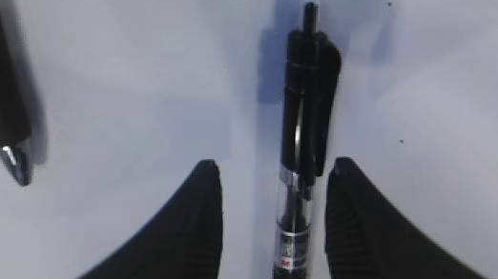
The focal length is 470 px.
**Question:** Work out where to send the fingers, relative to themselves, to reach the pen seen at column 314, row 59.
**Answer:** 12 mm right, then 23 mm up, then 21 mm forward.

